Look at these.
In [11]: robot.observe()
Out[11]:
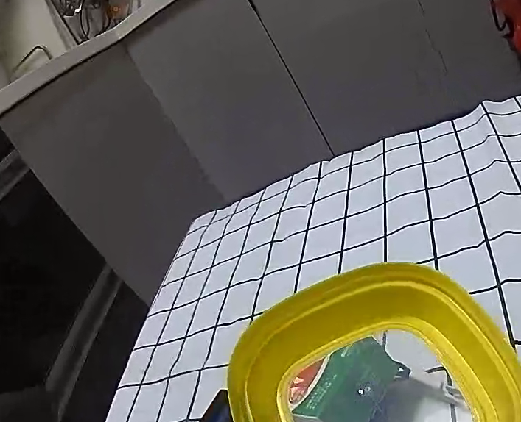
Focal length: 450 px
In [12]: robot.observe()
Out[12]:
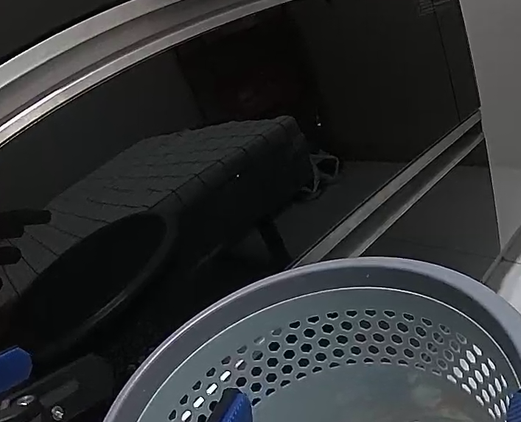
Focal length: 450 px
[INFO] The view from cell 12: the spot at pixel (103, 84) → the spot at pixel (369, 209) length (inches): 13
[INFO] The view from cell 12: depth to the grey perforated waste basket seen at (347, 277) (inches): 12
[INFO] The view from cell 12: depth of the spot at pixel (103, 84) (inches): 13
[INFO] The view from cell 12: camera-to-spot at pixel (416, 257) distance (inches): 23
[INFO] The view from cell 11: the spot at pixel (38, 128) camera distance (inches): 32
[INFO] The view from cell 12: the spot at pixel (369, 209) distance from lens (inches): 20
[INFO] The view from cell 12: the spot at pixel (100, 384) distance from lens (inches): 7
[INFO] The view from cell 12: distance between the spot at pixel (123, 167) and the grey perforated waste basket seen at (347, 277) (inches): 8
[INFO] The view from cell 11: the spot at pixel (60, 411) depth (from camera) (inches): 25
